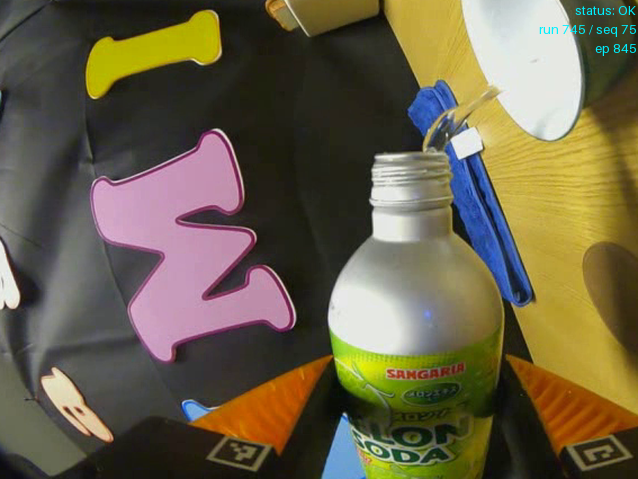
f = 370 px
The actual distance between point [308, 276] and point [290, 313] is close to 6.7 cm.
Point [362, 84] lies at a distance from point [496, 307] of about 47.8 cm.
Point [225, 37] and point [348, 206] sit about 38.6 cm from each other.
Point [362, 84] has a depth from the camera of 48.3 cm.
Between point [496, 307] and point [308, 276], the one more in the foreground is point [496, 307].
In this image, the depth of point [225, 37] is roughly 50.5 cm.
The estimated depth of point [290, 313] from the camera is 50.9 cm.
